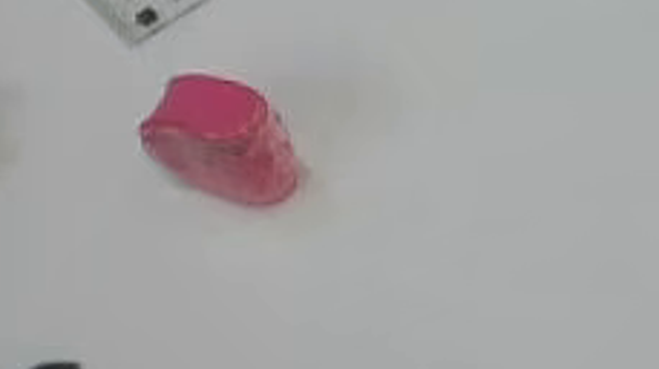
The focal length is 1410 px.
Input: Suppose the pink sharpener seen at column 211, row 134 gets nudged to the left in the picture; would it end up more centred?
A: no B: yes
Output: A
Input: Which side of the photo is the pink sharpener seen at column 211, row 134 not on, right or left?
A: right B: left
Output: A
